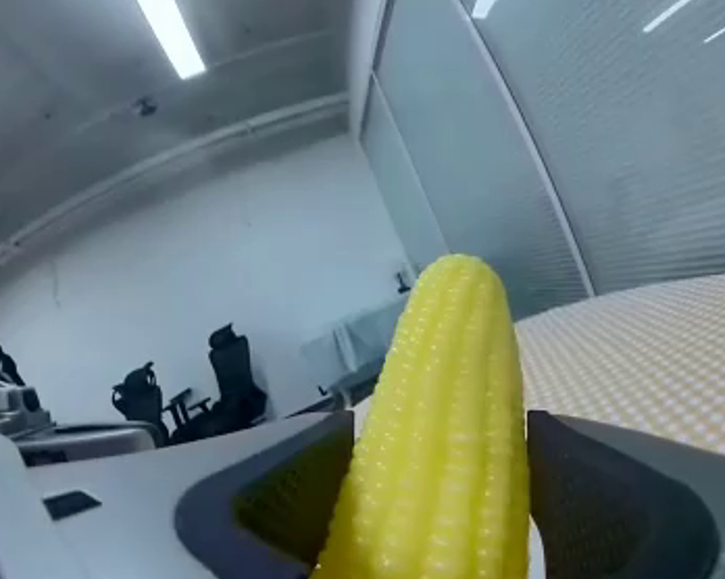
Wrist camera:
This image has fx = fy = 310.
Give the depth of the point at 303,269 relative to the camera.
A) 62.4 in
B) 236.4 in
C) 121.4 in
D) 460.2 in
C
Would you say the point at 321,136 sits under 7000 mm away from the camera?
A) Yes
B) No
A
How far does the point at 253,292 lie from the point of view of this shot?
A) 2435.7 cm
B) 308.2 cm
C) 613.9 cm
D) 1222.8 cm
B
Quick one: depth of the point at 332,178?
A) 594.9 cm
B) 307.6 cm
B
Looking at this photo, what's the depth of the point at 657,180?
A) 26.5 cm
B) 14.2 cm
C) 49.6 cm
C
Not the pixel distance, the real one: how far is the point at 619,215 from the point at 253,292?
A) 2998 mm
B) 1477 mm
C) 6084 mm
A
